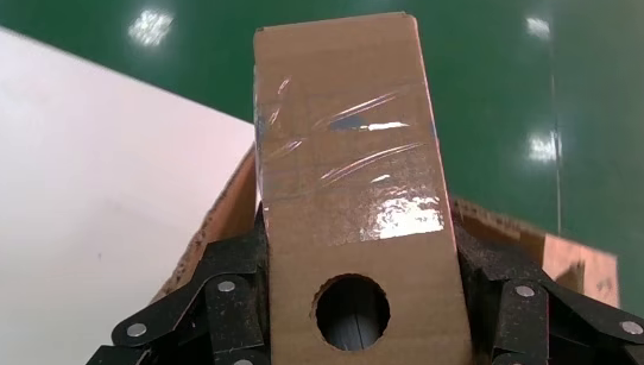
point (x=35, y=89) or point (x=48, y=236) nearer to camera Answer: Going with point (x=48, y=236).
Point (x=86, y=153) is how far from the camera, in m? Answer: Point (x=86, y=153) sits about 0.651 m away.
Where along the depth axis is point (x=182, y=165), counting from the camera, in m? Answer: About 0.663 m.
